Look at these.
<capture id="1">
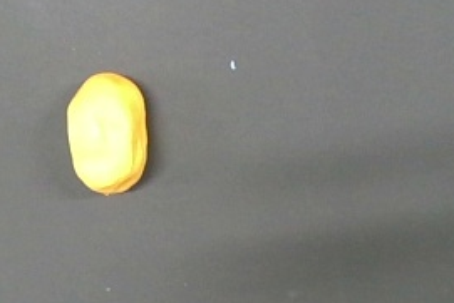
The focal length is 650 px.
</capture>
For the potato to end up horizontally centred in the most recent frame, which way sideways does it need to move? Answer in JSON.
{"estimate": "right"}
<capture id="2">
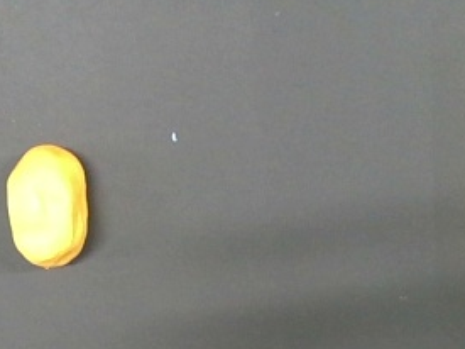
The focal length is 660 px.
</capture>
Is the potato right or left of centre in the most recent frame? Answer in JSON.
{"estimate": "left"}
